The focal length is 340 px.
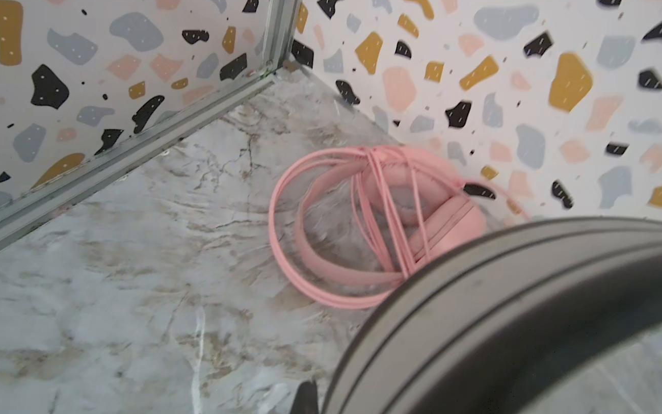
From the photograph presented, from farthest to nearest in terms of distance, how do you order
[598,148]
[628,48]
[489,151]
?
[489,151] > [598,148] > [628,48]

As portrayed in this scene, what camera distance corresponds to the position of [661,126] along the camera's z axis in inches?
14.24

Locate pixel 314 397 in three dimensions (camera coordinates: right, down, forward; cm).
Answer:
(-0.4, 4.5, 8.6)

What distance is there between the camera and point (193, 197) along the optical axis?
370 millimetres

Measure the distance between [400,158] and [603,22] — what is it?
235 mm

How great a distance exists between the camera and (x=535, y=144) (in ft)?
1.448

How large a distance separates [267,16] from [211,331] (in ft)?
1.392

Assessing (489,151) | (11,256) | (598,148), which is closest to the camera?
(11,256)

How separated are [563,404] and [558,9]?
0.399m

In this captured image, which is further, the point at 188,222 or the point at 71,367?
the point at 188,222

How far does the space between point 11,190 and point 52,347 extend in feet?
0.595

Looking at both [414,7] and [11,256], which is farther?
[414,7]

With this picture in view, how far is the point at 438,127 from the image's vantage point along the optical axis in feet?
1.646

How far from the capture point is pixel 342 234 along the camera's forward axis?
40.5 cm

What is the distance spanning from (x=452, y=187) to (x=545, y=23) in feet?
0.636

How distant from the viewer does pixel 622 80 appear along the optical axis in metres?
0.359

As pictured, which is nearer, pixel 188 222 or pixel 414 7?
pixel 188 222

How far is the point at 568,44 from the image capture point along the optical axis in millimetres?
367

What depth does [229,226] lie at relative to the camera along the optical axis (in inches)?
14.41

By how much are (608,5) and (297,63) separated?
0.405 m

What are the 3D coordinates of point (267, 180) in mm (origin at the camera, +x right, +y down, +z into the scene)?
(-76, -28, 412)

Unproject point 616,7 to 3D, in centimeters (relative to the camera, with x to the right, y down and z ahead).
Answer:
(27.6, -18.0, 33.1)

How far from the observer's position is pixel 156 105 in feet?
1.460
